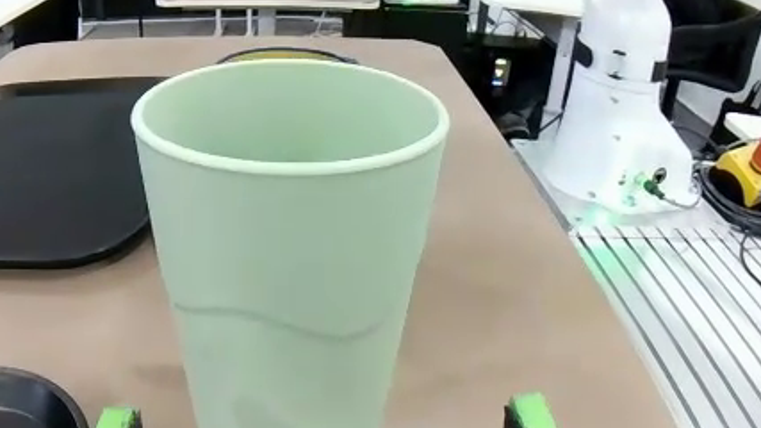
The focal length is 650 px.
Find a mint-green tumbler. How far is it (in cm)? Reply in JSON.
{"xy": [291, 173], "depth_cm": 14.0}
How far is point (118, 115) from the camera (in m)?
0.587
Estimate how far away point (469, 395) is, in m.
0.301
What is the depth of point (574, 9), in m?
1.759
